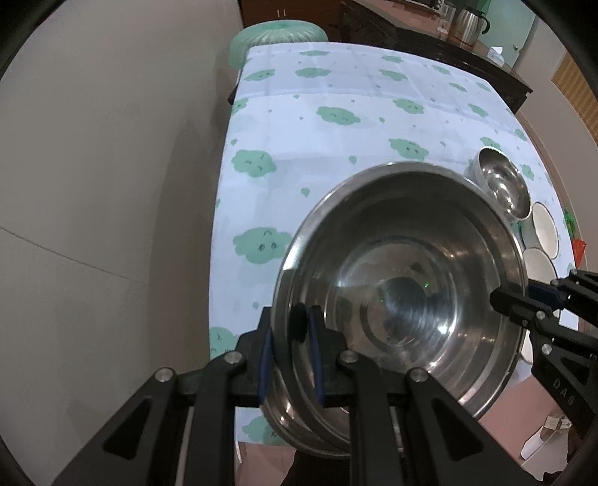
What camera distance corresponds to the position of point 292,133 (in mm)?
306

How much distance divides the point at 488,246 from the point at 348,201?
11.6 cm

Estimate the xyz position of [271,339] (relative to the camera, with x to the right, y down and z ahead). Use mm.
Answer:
(-9, 37, 95)

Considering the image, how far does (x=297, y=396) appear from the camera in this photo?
0.096 metres

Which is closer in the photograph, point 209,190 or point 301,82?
point 301,82

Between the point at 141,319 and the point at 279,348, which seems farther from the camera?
the point at 141,319

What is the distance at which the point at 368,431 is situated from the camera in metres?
0.044

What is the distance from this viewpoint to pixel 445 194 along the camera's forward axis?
12.1 cm

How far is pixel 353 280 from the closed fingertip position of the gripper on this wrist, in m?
0.050

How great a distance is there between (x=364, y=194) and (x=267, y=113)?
296 mm

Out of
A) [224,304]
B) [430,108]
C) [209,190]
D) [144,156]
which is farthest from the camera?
[209,190]

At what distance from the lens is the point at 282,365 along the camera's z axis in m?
0.098

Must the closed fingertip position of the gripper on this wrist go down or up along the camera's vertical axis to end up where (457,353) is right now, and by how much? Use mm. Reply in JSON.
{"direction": "down", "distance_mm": 42}

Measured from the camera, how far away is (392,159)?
0.287 m

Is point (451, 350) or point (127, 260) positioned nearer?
point (451, 350)

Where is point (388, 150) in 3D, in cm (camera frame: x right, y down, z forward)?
(14.2, -15.6, 29.2)

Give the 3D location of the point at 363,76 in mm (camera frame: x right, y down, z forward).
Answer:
(147, -372, 348)

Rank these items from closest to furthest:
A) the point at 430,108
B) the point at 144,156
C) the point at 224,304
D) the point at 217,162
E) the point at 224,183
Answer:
the point at 224,304 < the point at 224,183 < the point at 430,108 < the point at 144,156 < the point at 217,162

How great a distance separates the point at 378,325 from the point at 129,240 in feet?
1.577

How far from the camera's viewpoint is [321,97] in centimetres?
32.9

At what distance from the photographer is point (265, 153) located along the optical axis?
0.298 m

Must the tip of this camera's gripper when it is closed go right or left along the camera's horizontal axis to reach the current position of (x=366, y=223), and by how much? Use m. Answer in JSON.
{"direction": "right", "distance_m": 0.047}

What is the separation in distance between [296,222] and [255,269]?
0.073m

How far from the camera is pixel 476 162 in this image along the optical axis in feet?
0.748

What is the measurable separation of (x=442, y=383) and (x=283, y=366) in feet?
0.417

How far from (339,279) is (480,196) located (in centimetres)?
11.3

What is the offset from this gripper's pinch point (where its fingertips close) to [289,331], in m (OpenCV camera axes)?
(-0.001, 0.000, -0.031)
